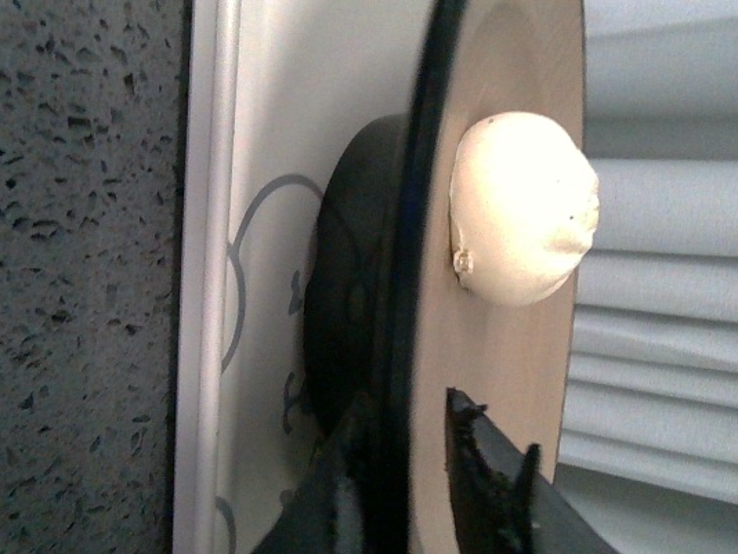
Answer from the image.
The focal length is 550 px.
Please determine how far apart point (666, 10) and point (640, 364) are.
1: 22 centimetres 2: 12 centimetres
1
I'm checking: point (539, 184) further than 20 centimetres from the camera?
1: Yes 2: No
2
Which is further off, point (640, 364) or point (401, 299)?
1: point (401, 299) 2: point (640, 364)
2
What's the range from the camera to point (25, 413)?
1: 8 centimetres 2: 4 centimetres 3: 14 centimetres
1
Tell me the distance from the viewpoint to point (550, 351).
1: 12 centimetres 2: 55 centimetres 3: 25 centimetres
3
